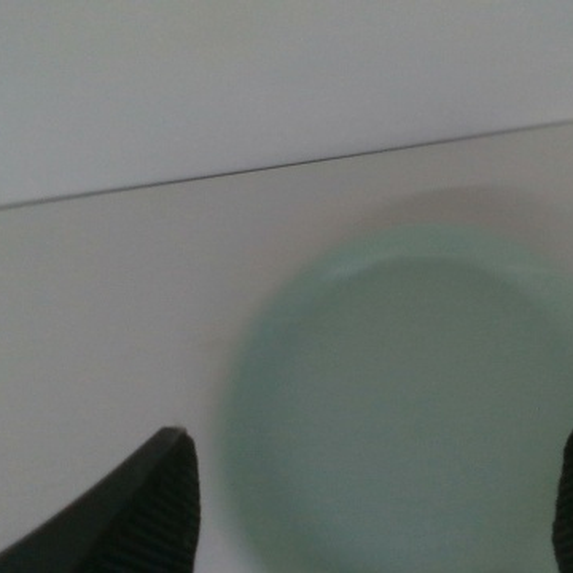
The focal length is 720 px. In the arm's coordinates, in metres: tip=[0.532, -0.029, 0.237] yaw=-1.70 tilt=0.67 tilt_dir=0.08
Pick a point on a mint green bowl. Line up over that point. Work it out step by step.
Mint green bowl: pixel (419, 382)
Spot straight below the gripper: (434, 499)
Gap right in the picture ≈ -0.005 m
Gap up in the picture ≈ 0.055 m
Picture right, in the arm's axes = (cos(yaw), sin(yaw)) = (cos(-1.70), sin(-1.70)) = (-0.129, -0.992)
Picture up, in the arm's axes = (-sin(yaw), cos(yaw)) = (0.992, -0.129)
Move = gap right × picture right + gap up × picture up = -0.005 × (-0.129, -0.992) + 0.055 × (0.992, -0.129) = (0.055, -0.002) m
New position = tip + move = (0.532, -0.029) + (0.055, -0.002) = (0.587, -0.031) m
Length of the move = √(0.055² + (-0.002)²) = 0.055 m
Lined up before moving (within 0.02 m)? 0.055 ≥ 0.02, so no
